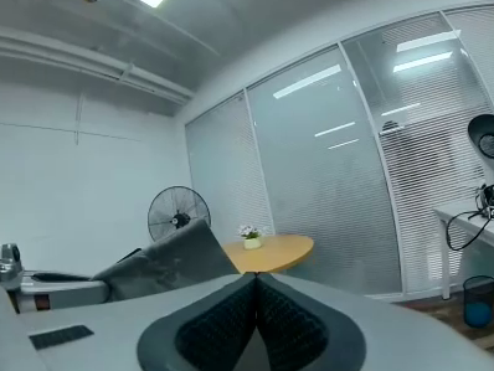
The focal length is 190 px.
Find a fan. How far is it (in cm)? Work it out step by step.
Pixel: (176, 205)
Edges: (148, 218), (204, 202)
Apparent size = √((204 − 148)² + (218 − 202)²) = 58 px
Real size ≈ 68.7 cm
Depth = focal length × real size ÷ apparent size = 190 × 68.7 ÷ 58 = 225.1 cm
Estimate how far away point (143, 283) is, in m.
0.186
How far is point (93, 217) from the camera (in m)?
1.488
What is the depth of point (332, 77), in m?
1.505
